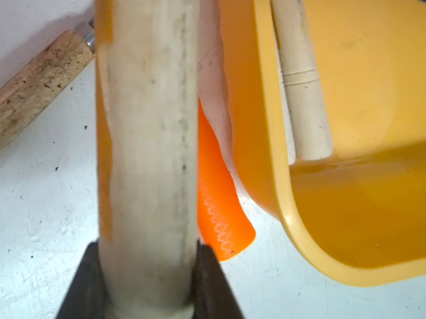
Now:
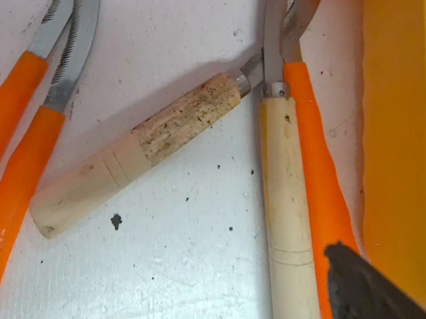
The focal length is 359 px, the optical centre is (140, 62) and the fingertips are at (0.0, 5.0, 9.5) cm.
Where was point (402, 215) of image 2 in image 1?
[253, 134]
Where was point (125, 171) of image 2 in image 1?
out of view
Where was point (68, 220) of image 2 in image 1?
out of view
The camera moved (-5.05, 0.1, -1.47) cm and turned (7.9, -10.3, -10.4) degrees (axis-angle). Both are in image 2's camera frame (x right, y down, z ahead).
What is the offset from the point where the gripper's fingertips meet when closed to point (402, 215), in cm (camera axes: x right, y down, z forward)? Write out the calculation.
Same point in image 1: (253, 134)
Lens distortion: small
Without the rotation = (253, 134) rotated by (-7.9, 10.3, 10.4) degrees = (314, 223)
Shift in x = 314 - 402 = -88 px
Pixels from centre = 314 - 140 = 174 px
Depth = (focal length * move right - pixels from centre * move ahead) / shift = (359 * (-5.05) - 174 * (-1.47)) / (-88) = (-1812.95 - (-255.78)) / (-88) = -1557.17 / (-88) = 17.7 cm
Right of the camera ~ 13.0 cm
Down from the camera ~ 7.1 cm
From the fingertips = (right, down, depth) - fingertips = (13.0, 7.1, 17.7) - (0.0, 5.0, 9.5) = (13.0, 2.1, 8.2) cm
Between the fingers? no
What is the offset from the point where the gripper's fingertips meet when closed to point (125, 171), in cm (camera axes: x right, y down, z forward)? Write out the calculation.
Same point in image 1: out of view, so can't triangulate
Depth by eye ~ 18.8 cm
Right of the camera ~ -0.8 cm
Down from the camera ~ 5.3 cm
From the fingertips = (right, down, depth) - fingertips = (-0.8, 5.3, 18.8) - (0.0, 5.0, 9.5) = (-0.8, 0.3, 9.3) cm
Between the fingers? no
